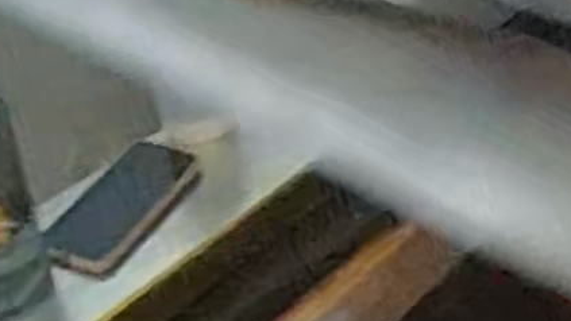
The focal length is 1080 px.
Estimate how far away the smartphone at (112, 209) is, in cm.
99.1
